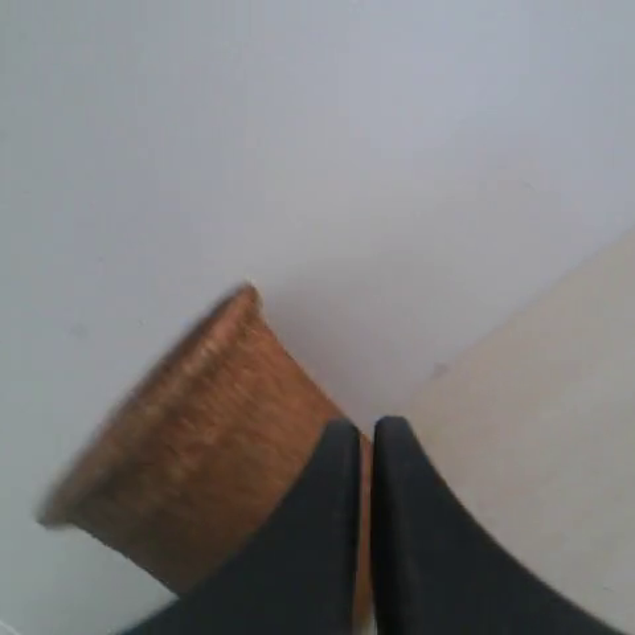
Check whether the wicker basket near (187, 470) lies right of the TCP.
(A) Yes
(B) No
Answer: B
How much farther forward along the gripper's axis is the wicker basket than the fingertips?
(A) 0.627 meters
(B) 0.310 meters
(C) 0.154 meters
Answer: B
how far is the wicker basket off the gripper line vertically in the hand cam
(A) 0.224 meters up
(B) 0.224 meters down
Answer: B
